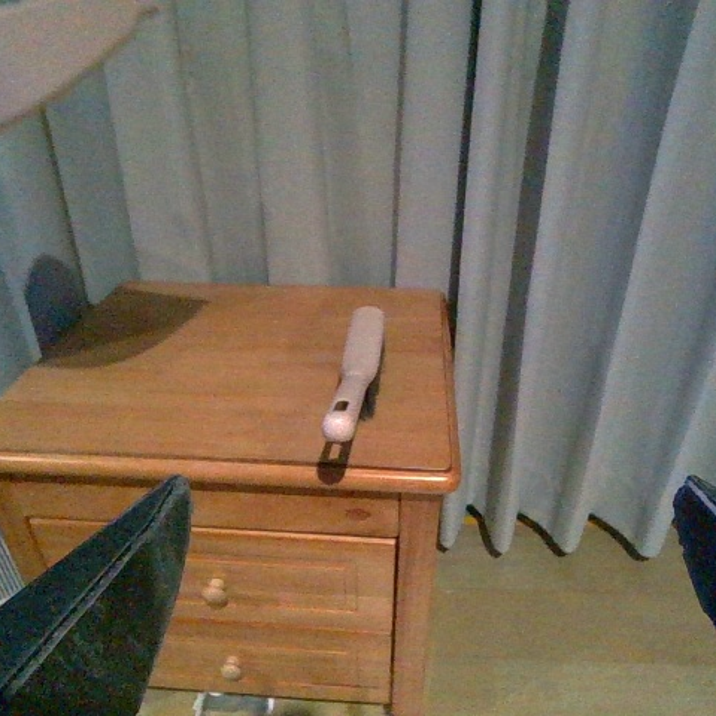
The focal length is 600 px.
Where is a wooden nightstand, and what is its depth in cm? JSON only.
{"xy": [199, 381], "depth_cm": 63.7}
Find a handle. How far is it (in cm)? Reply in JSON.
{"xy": [366, 331], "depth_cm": 59.9}
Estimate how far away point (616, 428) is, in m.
0.980
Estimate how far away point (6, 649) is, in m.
0.063
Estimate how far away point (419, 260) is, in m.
0.828
